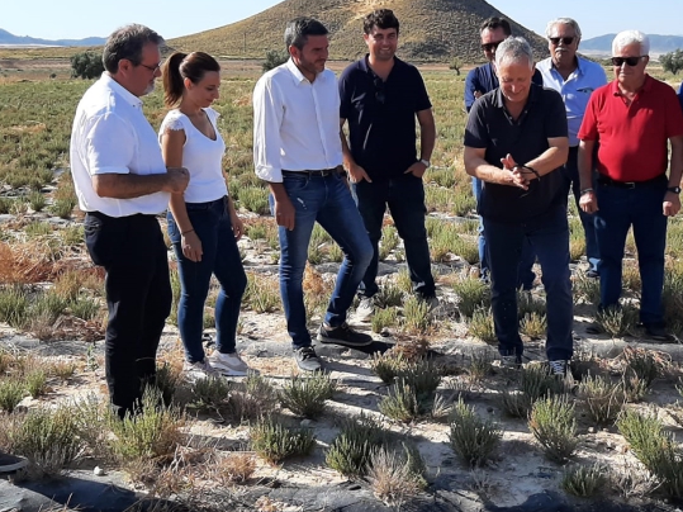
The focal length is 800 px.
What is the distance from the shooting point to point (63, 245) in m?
9.86

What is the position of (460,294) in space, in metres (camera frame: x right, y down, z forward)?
(1.03, 0.33, 6.82)

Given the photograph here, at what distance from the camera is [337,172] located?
5.57 metres

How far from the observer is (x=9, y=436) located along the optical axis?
4459mm

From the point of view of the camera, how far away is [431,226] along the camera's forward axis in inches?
397

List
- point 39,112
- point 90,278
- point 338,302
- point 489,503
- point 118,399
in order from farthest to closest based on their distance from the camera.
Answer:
1. point 39,112
2. point 90,278
3. point 338,302
4. point 118,399
5. point 489,503

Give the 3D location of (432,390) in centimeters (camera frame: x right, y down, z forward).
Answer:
(58, 84, 505)

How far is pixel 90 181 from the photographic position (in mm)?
4091

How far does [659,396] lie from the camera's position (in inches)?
192

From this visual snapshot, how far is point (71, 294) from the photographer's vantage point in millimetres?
7336

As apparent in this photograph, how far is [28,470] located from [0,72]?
230ft

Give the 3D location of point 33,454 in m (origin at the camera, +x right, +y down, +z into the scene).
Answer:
(-1.56, 1.00, 4.36)

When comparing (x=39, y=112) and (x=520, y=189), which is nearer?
(x=520, y=189)

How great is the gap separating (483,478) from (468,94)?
12.5 ft

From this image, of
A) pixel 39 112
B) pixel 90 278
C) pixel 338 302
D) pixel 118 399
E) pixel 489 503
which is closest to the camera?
pixel 489 503

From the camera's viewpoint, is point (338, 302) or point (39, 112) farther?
point (39, 112)

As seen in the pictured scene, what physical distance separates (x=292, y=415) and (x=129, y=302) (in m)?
1.23

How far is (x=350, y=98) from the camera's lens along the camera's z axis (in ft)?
20.0

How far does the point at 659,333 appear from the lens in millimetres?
5743

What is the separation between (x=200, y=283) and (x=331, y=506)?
6.13 ft

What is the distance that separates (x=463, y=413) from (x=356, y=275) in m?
1.60

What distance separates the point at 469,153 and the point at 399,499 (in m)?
2.17

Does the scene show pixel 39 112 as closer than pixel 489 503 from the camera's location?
No
